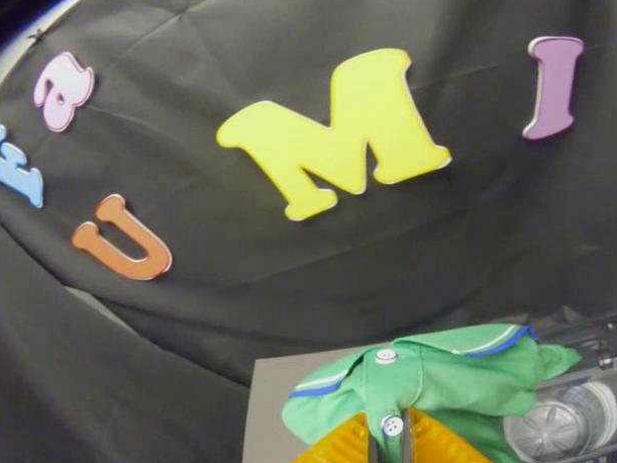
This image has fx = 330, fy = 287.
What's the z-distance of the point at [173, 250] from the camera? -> approx. 82.5 cm
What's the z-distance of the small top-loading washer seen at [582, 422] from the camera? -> approx. 38.9 cm
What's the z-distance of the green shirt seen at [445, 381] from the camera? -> approx. 12.6 cm
